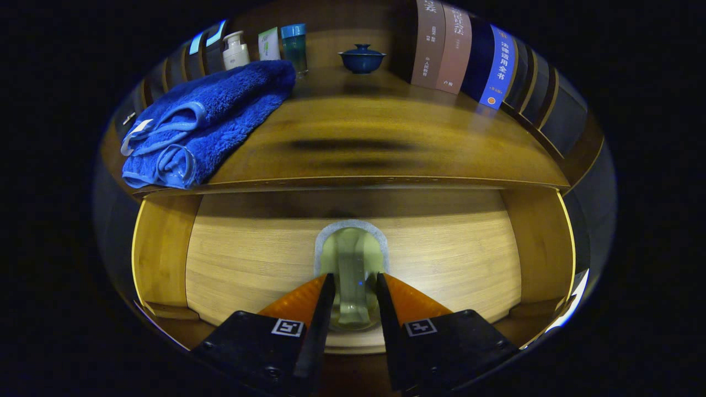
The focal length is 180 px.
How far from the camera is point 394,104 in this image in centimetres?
14.1

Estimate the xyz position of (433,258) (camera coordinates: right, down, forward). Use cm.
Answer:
(8.2, 6.5, 17.5)

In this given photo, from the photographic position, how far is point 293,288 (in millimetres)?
157

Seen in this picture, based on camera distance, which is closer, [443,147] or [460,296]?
[443,147]

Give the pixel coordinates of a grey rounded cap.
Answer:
[351,264]

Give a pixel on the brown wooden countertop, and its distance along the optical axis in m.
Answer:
(374, 127), 0.118 m

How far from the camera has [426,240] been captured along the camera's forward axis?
185 mm

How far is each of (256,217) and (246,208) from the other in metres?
0.02

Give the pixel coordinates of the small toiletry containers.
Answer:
[265,47]

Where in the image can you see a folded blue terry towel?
(204, 121)

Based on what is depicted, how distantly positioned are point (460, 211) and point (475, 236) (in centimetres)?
4.3

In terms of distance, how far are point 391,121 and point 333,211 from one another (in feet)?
0.41

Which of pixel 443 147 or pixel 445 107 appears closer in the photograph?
pixel 443 147

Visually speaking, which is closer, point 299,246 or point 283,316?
point 283,316

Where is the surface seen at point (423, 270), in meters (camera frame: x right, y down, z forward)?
(0.069, 0.077, 0.169)

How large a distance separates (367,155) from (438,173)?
0.141 ft

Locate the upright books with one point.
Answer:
(465, 50)

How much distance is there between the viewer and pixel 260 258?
0.17m

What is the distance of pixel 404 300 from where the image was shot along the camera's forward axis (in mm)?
92

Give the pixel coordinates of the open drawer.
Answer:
[440,258]

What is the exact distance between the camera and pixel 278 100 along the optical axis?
133mm

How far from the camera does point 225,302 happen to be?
13.7 centimetres

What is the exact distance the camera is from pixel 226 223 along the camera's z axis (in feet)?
0.62
